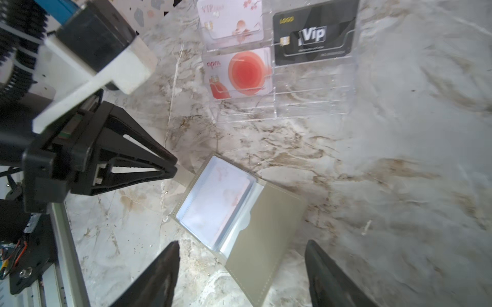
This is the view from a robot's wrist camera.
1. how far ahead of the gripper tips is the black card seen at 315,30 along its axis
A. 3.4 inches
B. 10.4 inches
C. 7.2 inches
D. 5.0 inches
C
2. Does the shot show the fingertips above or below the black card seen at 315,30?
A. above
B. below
B
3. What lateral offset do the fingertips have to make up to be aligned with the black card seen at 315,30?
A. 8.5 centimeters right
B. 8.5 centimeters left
A
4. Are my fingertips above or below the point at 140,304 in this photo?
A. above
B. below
A
